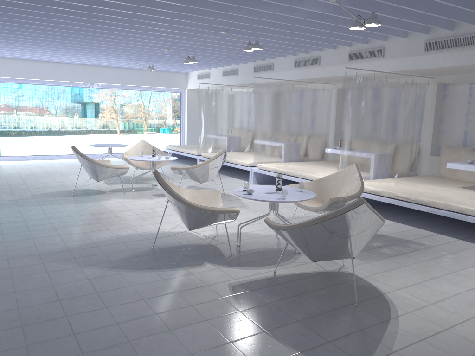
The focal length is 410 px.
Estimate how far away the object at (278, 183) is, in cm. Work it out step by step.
Opposite edges: (279, 173), (278, 192)
True size ≈ 19.1 cm
Size in the image = sqrt((279 - 278)^2 + (192 - 173)^2) = 19 px
Distance = focal length * true size / size in the image = 410 * 19.1 / 19 = 412.2 cm
